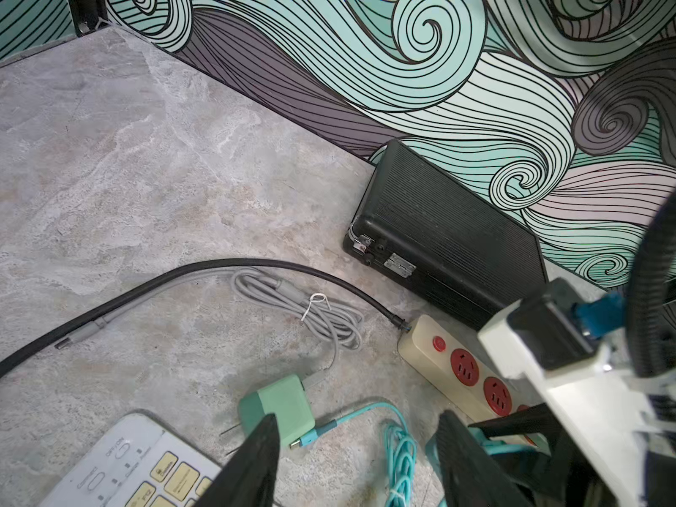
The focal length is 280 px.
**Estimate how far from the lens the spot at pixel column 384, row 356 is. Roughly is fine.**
Roughly 30 centimeters.

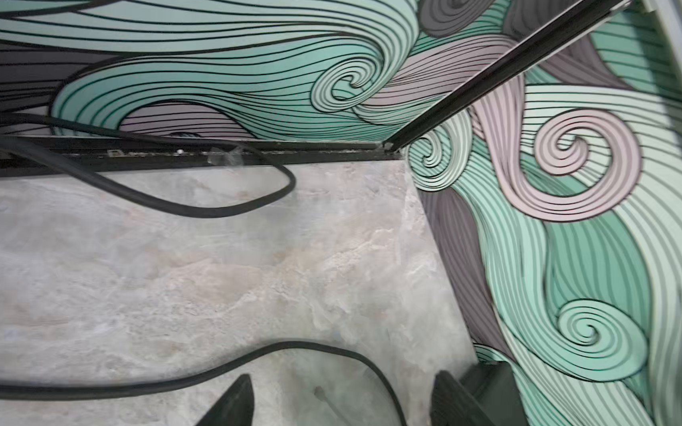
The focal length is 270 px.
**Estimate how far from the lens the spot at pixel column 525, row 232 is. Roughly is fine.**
Roughly 48 centimeters.

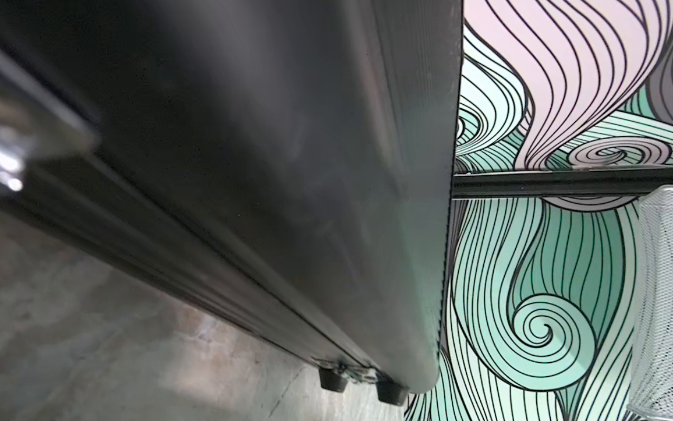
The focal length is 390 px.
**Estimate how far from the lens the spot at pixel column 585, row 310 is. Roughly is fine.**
Roughly 66 centimeters.

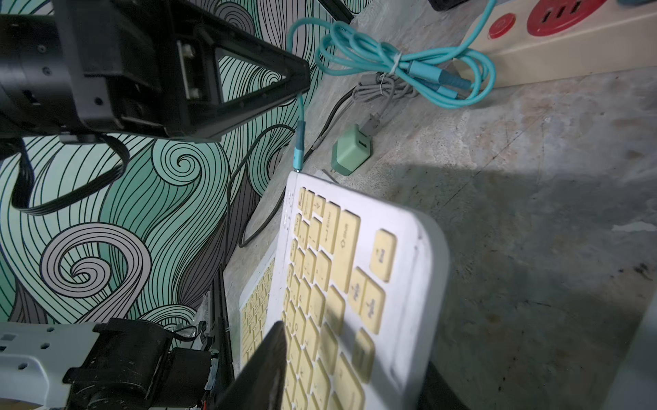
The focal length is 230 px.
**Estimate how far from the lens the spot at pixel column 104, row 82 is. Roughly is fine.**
Roughly 10 centimeters.

